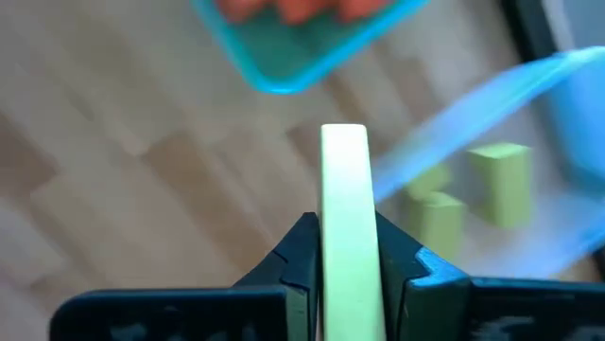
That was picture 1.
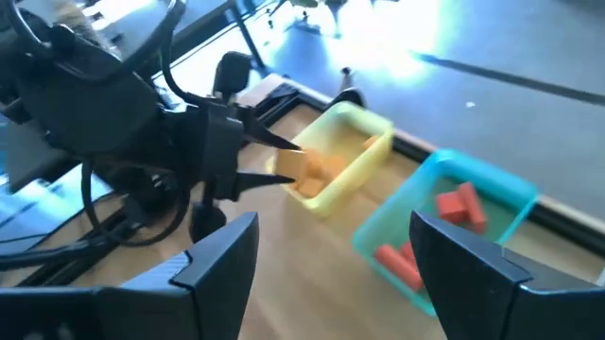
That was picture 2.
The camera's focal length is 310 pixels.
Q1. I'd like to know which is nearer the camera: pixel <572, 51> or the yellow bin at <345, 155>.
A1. The yellow bin at <345, 155>.

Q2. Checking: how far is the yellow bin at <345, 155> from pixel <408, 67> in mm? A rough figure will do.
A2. About 1837 millimeters.

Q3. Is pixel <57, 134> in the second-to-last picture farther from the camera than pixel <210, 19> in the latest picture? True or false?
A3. False.

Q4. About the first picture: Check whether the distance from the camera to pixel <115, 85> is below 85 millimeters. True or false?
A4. False.

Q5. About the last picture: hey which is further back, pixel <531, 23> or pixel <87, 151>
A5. Pixel <531, 23>.

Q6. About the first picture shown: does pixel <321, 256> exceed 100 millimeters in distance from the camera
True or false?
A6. False.

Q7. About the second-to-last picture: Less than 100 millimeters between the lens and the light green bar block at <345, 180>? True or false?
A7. True.

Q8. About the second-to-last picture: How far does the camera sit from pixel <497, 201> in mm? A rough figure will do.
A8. About 233 millimeters.

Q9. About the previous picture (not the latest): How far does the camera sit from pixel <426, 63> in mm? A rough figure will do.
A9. About 229 millimeters.

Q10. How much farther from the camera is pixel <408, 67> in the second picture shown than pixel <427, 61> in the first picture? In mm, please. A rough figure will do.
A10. 1906 millimeters.

